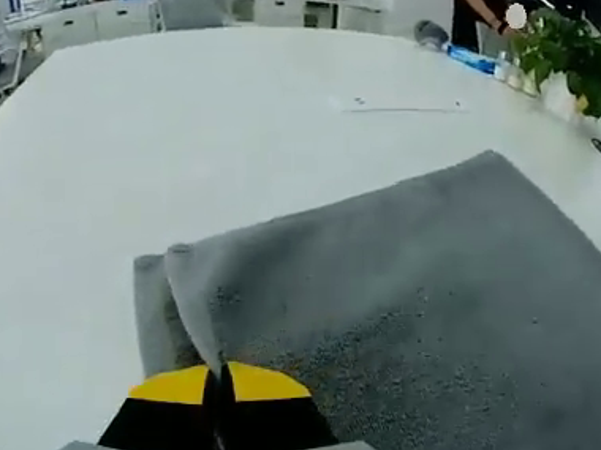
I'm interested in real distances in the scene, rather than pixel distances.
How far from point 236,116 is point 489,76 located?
73.8 centimetres

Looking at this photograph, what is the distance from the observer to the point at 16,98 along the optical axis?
33.2 centimetres

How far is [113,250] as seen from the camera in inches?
6.63

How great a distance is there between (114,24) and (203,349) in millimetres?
2634

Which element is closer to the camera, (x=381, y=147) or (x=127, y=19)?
(x=381, y=147)

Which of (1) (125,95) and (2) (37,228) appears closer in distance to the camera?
(2) (37,228)

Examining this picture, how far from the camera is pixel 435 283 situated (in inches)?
6.51

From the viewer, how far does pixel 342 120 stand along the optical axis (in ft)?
1.09

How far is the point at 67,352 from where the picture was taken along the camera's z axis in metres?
0.12

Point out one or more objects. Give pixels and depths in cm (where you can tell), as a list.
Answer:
- grey towel [432,319]: 15.0 cm
- potted plant [574,67]
- white table [52,193]: 19.5 cm

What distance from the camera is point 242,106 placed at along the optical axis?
0.33 meters

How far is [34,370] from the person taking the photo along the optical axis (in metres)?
0.11

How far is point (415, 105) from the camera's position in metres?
0.41

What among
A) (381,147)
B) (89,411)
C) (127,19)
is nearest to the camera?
(89,411)

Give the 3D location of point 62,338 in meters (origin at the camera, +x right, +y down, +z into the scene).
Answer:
(-0.109, 0.057, 0.122)

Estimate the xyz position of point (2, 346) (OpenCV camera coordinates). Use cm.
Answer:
(-14.2, 6.4, 10.7)

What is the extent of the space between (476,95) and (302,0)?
2390mm

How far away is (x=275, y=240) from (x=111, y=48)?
2.074 ft
